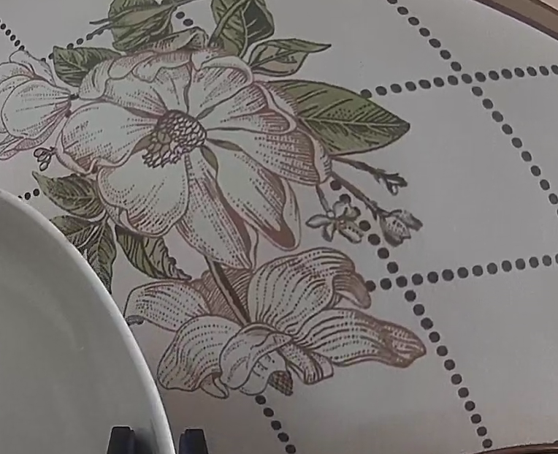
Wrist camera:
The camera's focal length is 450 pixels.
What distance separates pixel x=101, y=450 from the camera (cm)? About 12.2 cm
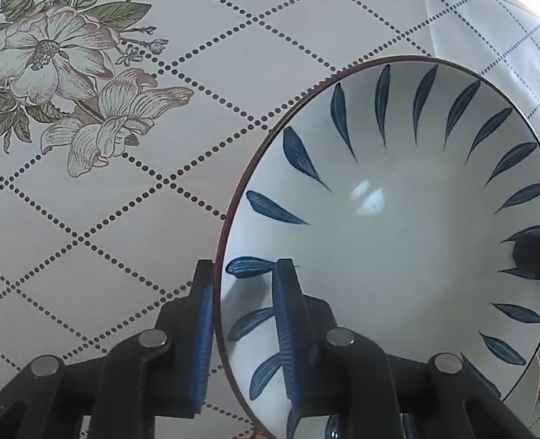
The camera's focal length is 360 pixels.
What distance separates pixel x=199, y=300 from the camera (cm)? About 9.7 cm
